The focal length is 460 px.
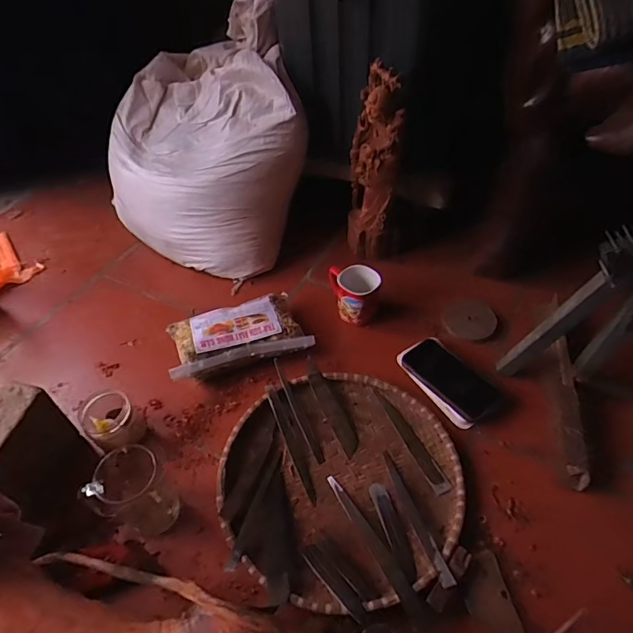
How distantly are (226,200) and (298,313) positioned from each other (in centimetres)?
26.1

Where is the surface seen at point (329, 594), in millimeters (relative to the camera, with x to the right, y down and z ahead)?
(16, 337, 557)

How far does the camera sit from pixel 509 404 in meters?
0.735

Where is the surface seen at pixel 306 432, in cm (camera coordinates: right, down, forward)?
(-1.5, 17.9, 71.2)

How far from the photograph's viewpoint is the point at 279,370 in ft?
2.525

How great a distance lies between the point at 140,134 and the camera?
37.77 inches

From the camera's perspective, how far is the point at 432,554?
578 mm

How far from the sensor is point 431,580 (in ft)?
1.820

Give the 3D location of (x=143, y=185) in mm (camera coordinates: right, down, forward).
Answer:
(-342, -261, 911)

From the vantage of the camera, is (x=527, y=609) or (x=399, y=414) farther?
(x=399, y=414)

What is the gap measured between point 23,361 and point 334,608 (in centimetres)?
68.6

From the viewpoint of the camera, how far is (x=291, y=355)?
78.8 cm

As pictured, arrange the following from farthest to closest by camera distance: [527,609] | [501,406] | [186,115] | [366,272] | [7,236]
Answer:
[7,236] > [186,115] > [366,272] > [501,406] > [527,609]

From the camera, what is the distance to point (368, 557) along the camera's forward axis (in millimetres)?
584

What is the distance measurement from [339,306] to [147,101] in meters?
0.610

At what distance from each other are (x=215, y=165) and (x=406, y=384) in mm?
546

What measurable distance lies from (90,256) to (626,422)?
1095 mm

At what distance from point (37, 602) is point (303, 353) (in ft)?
1.570

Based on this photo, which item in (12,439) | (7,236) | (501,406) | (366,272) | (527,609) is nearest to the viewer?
(527,609)

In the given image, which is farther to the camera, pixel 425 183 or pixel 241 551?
pixel 425 183

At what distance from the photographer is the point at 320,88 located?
86.1 centimetres

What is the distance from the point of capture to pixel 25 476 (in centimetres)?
62.3
